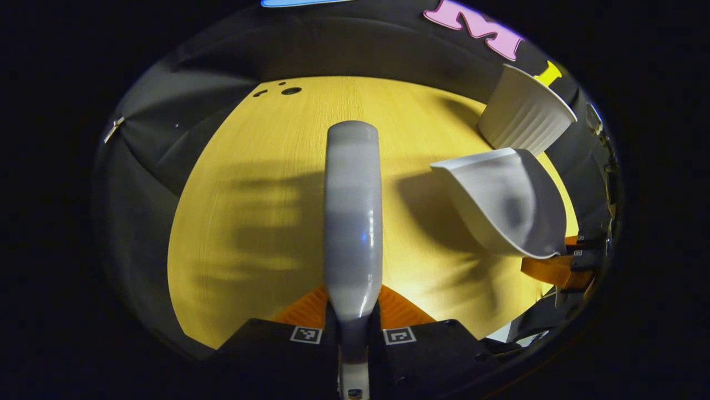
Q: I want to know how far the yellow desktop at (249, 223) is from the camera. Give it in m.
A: 0.20
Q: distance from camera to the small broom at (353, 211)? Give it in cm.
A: 11
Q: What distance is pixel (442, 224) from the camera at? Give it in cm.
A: 22
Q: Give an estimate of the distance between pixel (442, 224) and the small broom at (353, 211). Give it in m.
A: 0.16
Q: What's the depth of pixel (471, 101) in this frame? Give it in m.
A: 0.43
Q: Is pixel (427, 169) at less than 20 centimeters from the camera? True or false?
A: false
